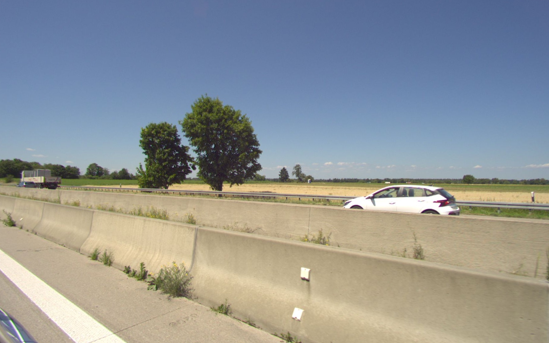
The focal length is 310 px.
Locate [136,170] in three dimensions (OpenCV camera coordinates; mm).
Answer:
(-21919, -214, 48667)

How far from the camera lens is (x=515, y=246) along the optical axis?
375cm

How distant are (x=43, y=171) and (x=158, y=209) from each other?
58032 millimetres

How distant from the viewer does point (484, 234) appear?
3938 mm

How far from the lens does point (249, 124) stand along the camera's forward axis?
1472 inches

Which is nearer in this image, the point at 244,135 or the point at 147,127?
the point at 244,135

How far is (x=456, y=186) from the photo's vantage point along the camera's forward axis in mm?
10396

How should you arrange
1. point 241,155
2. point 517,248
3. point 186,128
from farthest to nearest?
point 186,128, point 241,155, point 517,248

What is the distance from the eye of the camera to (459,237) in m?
4.08

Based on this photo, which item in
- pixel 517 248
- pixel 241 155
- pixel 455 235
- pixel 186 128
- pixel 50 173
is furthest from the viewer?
pixel 50 173

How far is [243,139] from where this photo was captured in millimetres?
37330

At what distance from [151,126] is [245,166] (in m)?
17.2

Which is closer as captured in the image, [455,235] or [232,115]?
[455,235]

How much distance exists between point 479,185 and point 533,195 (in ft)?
113

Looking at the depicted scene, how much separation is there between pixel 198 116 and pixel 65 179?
32.6 metres

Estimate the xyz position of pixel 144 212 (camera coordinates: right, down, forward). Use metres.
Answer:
(-3.81, 1.17, 9.00)

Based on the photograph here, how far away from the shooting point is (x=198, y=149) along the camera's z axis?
133 feet

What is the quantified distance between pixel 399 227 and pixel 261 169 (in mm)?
35987

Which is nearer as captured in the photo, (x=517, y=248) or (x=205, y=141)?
(x=517, y=248)

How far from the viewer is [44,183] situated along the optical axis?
50.3 m

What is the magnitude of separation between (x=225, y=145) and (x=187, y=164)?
38.2ft

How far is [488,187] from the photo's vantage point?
386 inches

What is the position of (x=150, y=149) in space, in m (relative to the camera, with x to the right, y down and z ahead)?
(-18.65, -3.18, 46.05)
